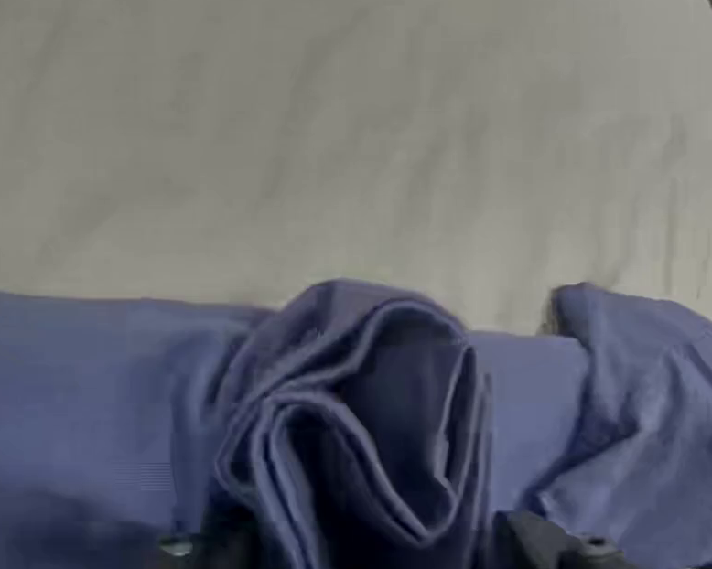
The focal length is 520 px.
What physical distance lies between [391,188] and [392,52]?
0.062 metres

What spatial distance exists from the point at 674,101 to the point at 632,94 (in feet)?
0.377

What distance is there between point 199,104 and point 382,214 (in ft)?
0.232

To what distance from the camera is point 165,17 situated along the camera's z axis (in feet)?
0.472

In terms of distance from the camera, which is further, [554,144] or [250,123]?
[554,144]

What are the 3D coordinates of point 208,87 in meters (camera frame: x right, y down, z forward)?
(-0.046, -0.060, 0.149)

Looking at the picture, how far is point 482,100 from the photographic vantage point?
226 mm

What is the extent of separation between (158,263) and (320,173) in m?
0.062

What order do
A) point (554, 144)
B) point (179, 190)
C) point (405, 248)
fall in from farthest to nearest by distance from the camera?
point (554, 144)
point (405, 248)
point (179, 190)

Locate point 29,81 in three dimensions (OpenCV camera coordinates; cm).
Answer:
(-8.9, -5.5, 11.8)

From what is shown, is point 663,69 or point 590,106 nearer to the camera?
point 590,106

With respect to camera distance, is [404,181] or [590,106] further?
[590,106]

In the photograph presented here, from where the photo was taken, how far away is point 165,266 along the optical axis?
13.2 cm

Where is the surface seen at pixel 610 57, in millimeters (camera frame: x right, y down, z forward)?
(191, -173, 340)

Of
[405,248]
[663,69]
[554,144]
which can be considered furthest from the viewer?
[663,69]

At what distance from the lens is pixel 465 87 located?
0.722ft

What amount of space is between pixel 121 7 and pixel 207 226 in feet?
0.248

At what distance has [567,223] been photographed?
0.801 feet

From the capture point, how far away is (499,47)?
246mm

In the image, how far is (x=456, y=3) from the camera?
234 mm

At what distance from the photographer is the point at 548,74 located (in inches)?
10.65

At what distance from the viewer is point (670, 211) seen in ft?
1.093

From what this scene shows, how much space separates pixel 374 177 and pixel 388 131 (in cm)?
2.2
